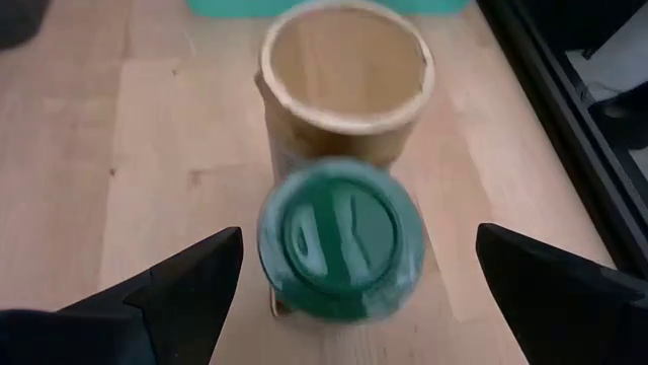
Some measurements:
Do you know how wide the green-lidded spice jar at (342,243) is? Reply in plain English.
4.2 centimeters wide.
